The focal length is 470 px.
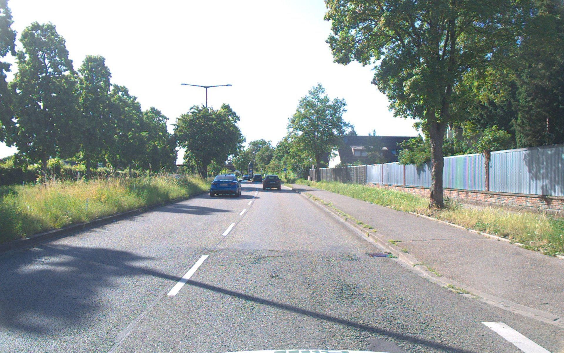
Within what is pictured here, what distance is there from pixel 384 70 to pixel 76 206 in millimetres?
10108

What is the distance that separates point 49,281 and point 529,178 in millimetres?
15790

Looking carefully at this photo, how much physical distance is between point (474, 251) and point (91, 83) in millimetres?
56345

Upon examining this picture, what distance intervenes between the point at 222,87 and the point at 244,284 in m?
54.7

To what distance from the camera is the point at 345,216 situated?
1735cm

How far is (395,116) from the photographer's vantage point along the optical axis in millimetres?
16045

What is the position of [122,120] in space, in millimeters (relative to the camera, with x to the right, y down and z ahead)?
(-23645, -7284, 68385)

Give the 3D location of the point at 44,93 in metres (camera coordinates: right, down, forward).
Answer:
(-22.69, -7.18, 44.43)

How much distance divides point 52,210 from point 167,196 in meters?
11.1

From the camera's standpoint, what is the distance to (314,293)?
6430 mm

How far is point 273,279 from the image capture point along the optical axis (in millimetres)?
7066

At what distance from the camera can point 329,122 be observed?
195 feet

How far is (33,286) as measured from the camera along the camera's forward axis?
257 inches

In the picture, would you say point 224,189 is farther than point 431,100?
Yes

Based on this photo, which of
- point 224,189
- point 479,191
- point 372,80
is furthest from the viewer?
point 224,189

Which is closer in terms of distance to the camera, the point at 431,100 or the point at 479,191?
the point at 431,100

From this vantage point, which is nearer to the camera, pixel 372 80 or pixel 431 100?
pixel 431 100

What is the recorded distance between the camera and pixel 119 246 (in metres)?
10.0

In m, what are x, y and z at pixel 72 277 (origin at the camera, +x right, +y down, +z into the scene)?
(-3.18, 1.47, 7.05)

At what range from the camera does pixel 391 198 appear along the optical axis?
2127cm

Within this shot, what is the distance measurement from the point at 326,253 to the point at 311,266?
1.56 m

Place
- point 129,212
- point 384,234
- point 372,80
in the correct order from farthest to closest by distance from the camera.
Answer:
point 129,212, point 372,80, point 384,234

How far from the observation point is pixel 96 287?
6.40 metres
